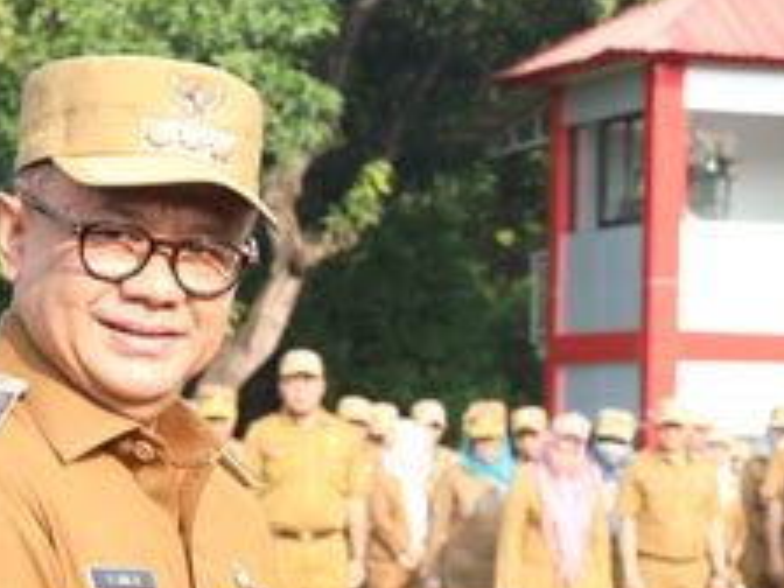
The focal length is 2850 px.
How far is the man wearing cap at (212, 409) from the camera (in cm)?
1668.8
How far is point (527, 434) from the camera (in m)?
17.984
